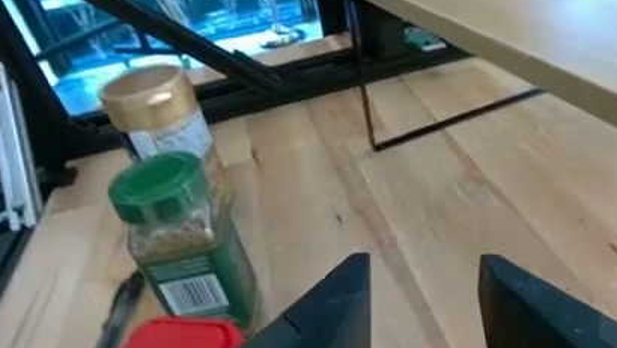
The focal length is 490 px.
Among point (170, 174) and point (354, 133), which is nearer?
point (170, 174)

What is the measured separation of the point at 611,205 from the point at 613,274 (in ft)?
0.22

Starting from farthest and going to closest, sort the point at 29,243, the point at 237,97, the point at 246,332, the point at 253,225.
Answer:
the point at 237,97
the point at 29,243
the point at 253,225
the point at 246,332

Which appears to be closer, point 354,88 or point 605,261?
point 605,261

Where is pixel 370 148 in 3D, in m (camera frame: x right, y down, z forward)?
(0.058, -0.023, 0.438)

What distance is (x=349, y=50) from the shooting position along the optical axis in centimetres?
59.1

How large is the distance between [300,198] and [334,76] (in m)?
0.20

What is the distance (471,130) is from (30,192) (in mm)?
395

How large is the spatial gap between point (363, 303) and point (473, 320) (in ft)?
0.67

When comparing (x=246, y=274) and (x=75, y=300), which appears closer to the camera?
(x=246, y=274)

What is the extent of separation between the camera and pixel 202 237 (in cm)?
25.2

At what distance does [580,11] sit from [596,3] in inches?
0.47

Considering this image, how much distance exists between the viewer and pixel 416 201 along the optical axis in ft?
1.18

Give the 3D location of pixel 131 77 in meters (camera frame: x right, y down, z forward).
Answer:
(-0.122, -0.068, 0.366)

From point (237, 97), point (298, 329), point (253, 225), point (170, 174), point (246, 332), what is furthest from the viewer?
point (237, 97)

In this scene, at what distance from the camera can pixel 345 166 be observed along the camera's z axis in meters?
0.42

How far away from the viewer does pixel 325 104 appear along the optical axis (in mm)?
533

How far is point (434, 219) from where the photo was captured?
338mm

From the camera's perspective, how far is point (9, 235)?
45.0 cm

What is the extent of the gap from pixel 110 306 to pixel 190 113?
14.0cm

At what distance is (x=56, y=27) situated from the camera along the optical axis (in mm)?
2957

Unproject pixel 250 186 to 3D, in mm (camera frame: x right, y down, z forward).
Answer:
(-48, 11, 429)

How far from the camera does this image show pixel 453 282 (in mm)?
285
